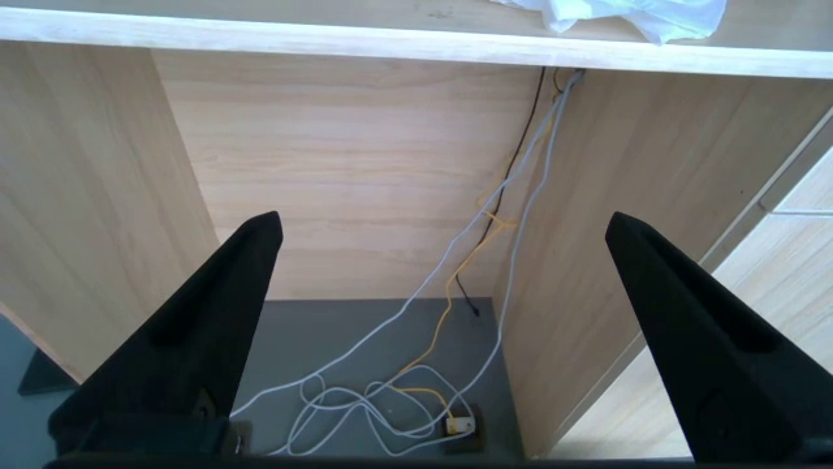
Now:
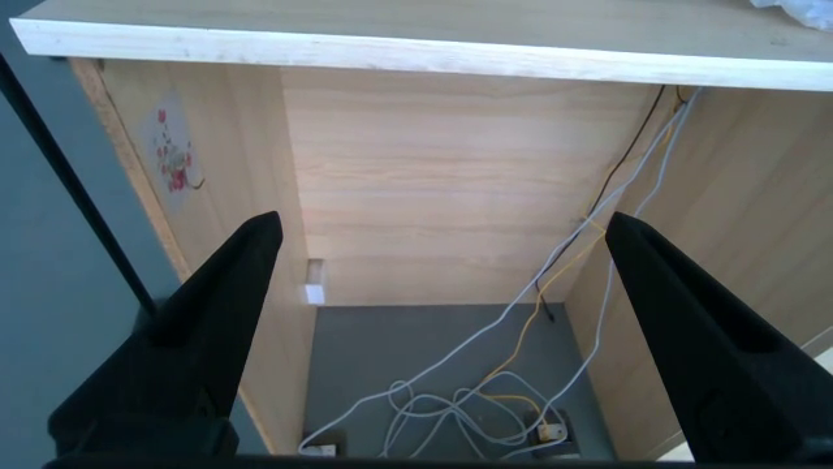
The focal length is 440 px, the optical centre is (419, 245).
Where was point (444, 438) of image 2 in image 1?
[350, 430]
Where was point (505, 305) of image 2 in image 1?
[432, 300]
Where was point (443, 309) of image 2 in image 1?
[368, 303]
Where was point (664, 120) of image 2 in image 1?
[546, 110]
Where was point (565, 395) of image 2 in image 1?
[474, 388]
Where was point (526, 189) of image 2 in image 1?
[427, 181]
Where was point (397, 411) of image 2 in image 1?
[306, 403]
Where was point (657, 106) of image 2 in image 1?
[540, 96]
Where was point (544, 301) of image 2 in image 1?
[466, 295]
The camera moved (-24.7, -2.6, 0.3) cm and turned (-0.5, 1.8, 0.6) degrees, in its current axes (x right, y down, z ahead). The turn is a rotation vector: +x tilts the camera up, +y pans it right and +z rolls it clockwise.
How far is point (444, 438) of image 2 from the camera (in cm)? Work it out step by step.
Same point in image 1: (350, 430)
Lens distortion: small
Without the rotation = (350, 430) rotated by (0.5, -1.8, -0.6) degrees = (338, 427)
Shift in x = 338 - 444 = -106 px
Pixels from centre = 338 - 419 = -81 px
Depth = (focal length · move right - pixels from centre · move ahead) / shift = (440 · (-24.7) - (-81) · 0.3) / (-106) = (-10868 - (-24.3)) / (-106) = -10843.7 / (-106) = 102.3 cm
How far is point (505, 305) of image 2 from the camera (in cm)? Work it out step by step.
Same point in image 1: (432, 300)
Lens distortion: small
Without the rotation = (432, 300) rotated by (0.5, -1.8, -0.6) degrees = (419, 296)
Shift in x = 419 - 505 = -86 px
Pixels from centre = 419 - 419 = 0 px
Depth = (focal length · move right - pixels from centre · move ahead) / shift = (440 · (-24.7) - 0 · 0.3) / (-86) = (-10868 - 0) / (-86) = -10868 / (-86) = 126.4 cm
